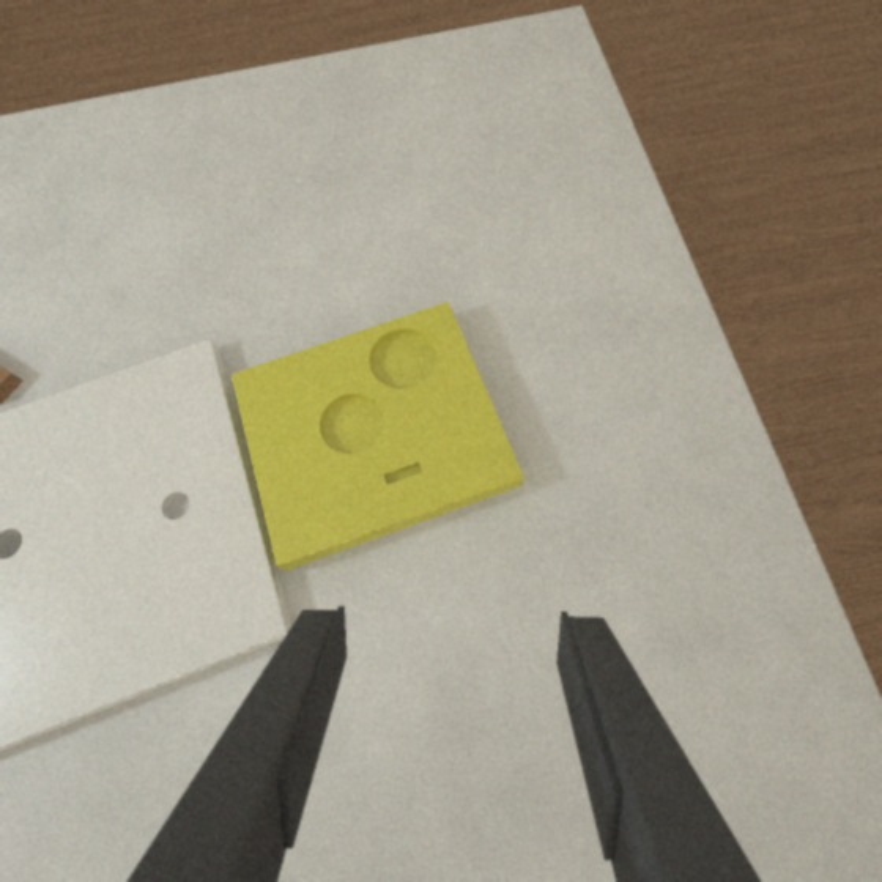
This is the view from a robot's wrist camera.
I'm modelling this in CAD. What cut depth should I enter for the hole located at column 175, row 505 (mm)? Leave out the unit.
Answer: 7
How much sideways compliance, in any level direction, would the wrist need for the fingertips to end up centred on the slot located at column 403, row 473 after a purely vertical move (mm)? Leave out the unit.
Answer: 89
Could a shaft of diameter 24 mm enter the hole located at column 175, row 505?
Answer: no
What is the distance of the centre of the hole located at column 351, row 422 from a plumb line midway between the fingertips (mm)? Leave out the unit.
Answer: 126
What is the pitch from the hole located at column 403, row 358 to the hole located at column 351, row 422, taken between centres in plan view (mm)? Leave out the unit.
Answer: 46
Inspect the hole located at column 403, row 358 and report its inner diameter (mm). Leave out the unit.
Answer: 38
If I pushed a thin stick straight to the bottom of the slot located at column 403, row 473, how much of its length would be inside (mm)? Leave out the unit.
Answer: 4
